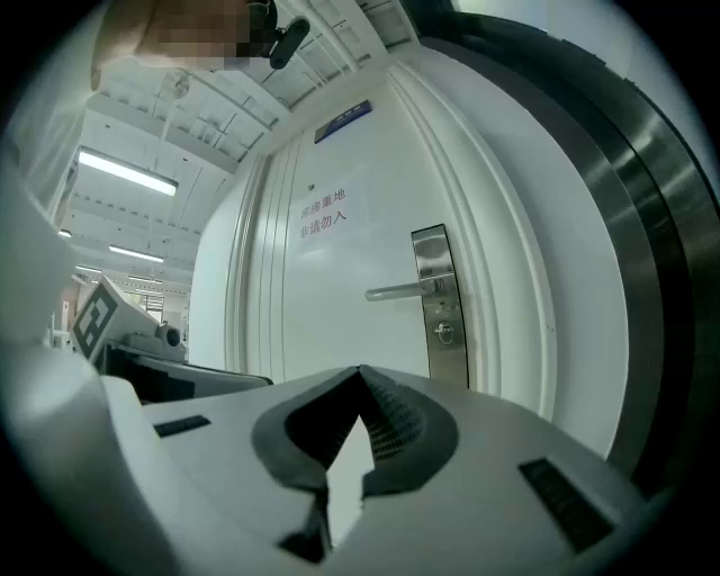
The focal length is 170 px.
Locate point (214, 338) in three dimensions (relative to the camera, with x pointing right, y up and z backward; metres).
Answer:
(-0.839, -0.299, -0.776)

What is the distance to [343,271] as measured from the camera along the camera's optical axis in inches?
16.47

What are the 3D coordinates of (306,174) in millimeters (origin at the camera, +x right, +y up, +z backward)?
(-214, 441, -588)

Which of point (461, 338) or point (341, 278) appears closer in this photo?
point (461, 338)

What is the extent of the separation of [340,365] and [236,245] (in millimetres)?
748

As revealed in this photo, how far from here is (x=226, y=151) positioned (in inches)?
44.13

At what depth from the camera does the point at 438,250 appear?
0.304m

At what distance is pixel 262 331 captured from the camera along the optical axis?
0.570 metres

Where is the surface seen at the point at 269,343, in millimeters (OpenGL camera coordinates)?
(-321, -203, -540)

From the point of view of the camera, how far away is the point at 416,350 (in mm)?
302

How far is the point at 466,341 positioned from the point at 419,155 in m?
0.438

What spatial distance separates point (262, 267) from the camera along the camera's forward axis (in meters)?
0.631

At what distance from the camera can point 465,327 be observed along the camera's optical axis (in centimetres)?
26.1

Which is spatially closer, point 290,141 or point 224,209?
point 290,141

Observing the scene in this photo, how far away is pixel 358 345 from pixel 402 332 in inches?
4.19

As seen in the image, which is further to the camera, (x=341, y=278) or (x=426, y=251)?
(x=341, y=278)

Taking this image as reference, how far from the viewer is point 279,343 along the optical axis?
512mm

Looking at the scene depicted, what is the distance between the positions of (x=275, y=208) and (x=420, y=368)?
78.7cm

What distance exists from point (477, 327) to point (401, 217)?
27.1cm

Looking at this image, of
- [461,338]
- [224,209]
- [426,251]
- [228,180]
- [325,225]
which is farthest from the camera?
[228,180]

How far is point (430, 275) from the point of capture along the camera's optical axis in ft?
1.000

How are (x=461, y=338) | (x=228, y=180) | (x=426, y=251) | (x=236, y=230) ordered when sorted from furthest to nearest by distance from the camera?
(x=228, y=180)
(x=236, y=230)
(x=426, y=251)
(x=461, y=338)

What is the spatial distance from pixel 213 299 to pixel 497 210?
1313 mm
